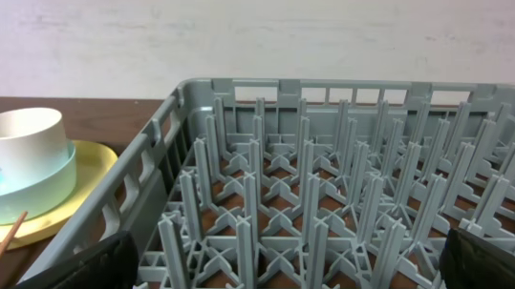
gripper tip distance to the chopstick = 29.7cm
